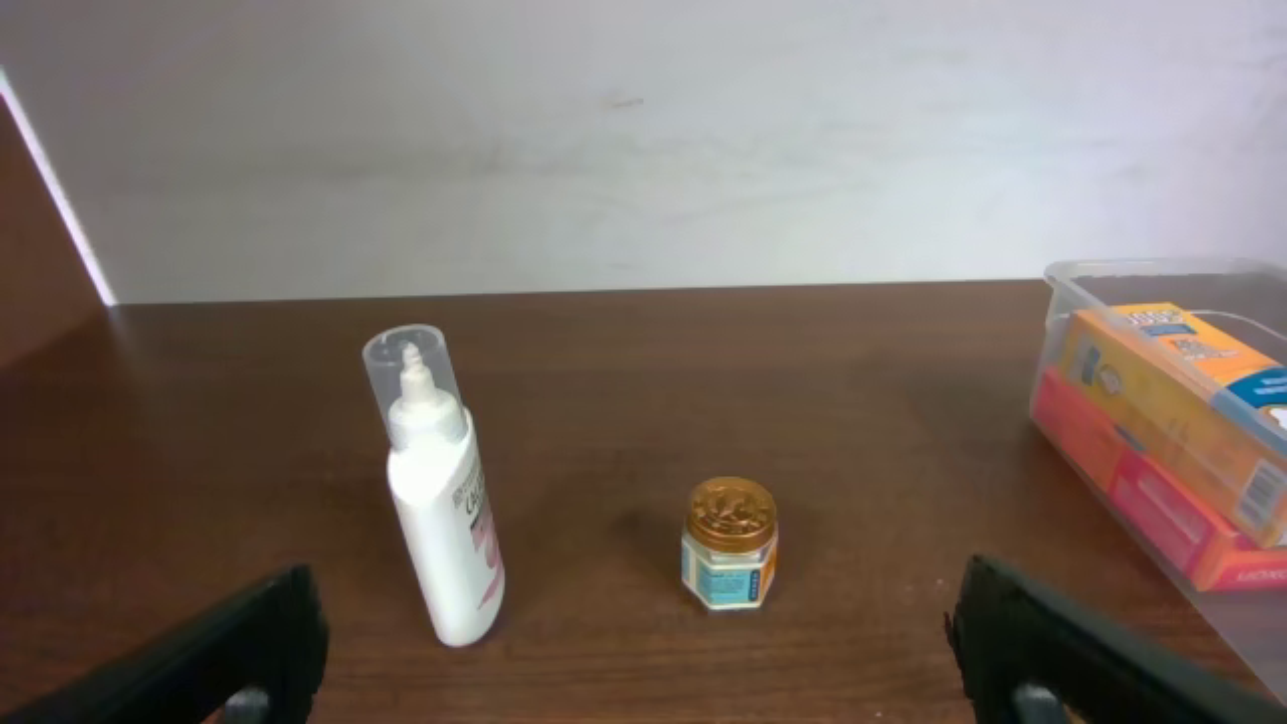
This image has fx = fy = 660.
1. How far apart are the box at (1189,435) and the container at (1147,272) in real space, point to point?
A: 13.0 centimeters
B: 6.6 centimeters
A
2. What's the bottle at (447,511)'s width?
A: 2.2 centimeters
B: 8.4 centimeters
C: 3.4 centimeters
D: 5.4 centimeters
C
3. how far the jar at (728,544) from the bottle at (447,511)
A: 11.7 centimeters
B: 3.0 centimeters
C: 23.1 centimeters
D: 5.9 centimeters
A
4. Camera-to-box at (1189,435) range?
A: 14.9 centimeters
B: 29.4 centimeters
B
5. Need the closer of the container at (1147,272) and the bottle at (447,511) to the camera.
A: the container
B: the bottle
B
6. Estimate how far from the lens the jar at (728,544) is.
A: 15.2 centimeters
B: 27.8 centimeters
B
